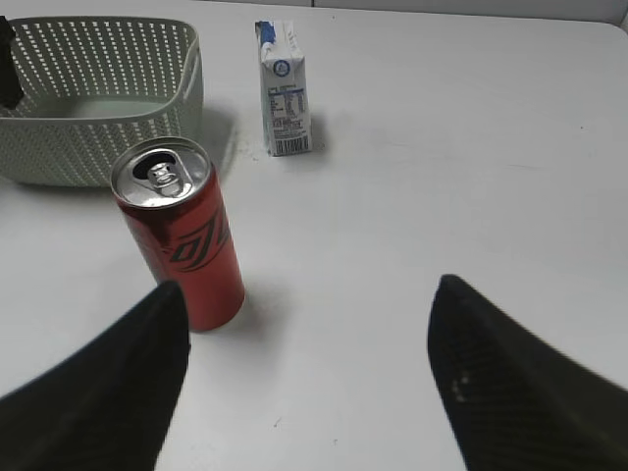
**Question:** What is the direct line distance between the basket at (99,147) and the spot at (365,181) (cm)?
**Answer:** 23.3

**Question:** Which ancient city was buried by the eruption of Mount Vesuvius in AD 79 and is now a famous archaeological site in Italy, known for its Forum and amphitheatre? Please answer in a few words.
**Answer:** The city of Pompeii

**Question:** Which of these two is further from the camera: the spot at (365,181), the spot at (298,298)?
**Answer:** spot at (365,181)

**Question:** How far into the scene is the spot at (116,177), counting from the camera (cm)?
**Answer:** 26.8

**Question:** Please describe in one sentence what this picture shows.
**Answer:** The picture shows a white tabletop bearing a red can, a small carton and a grey-green woven-look container, with two blurred dark gripper fingers in the foreground.

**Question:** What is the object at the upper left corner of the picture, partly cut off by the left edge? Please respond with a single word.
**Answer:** Basket

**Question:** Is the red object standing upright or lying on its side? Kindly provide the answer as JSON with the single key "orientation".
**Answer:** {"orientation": "upright"}

